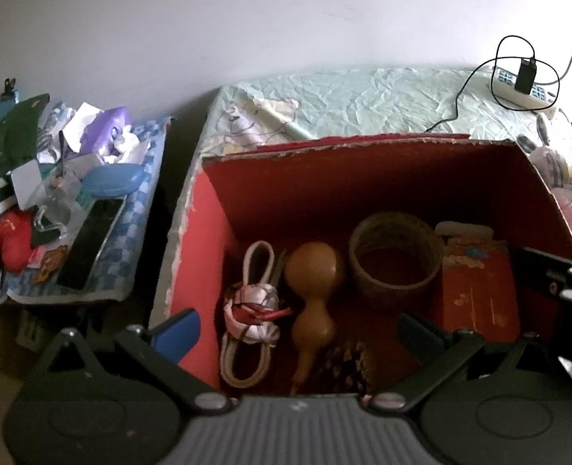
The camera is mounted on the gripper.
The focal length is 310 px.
Input: Which is the closer of the two, the open red cardboard box at (193, 260) or the round basket at (394, 264)?
A: the round basket
B: the open red cardboard box
Output: B
Input: Estimate how far the flat packet at (476, 289) lies from the surface at (456, 307) in the physical scene. Report lengths in centimeters.
Output: 3.0 cm
Input: I want to know how far the surface at (136, 51) is from the camera.
A: 13.6 cm
B: 21.4 cm
C: 53.3 cm
D: 33.8 cm
Output: C
Input: I wonder if the surface at (550, 169) is further away from the camera than the surface at (64, 209).
A: Yes
B: No
Output: B
Input: How far from the camera would you say the tan gourd at (312, 289) is?
A: 5.6 cm
B: 15.6 cm
C: 9.3 cm
D: 26.0 cm
Output: D
Input: Depth reading at the flat packet at (476, 289)?
A: 65.9 cm
B: 13.9 cm
C: 23.3 cm
D: 39.2 cm
Output: C
